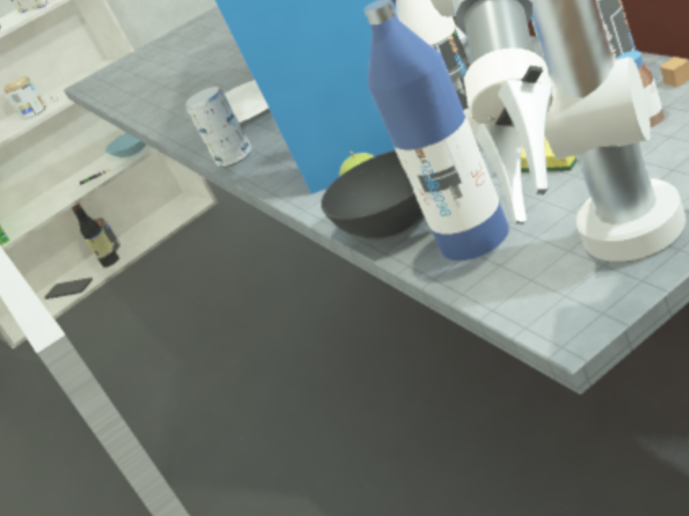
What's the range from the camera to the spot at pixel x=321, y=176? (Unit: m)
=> 1.47 m or so.
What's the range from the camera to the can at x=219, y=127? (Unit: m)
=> 1.66 m or so.
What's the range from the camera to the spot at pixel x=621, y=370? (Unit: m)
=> 1.93 m or so.
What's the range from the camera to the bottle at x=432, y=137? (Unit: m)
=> 1.08 m or so.
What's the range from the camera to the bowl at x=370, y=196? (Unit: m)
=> 1.35 m or so.
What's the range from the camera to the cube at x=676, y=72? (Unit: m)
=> 1.28 m or so.
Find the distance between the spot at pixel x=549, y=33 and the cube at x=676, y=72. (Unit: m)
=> About 0.42 m, straight-line.
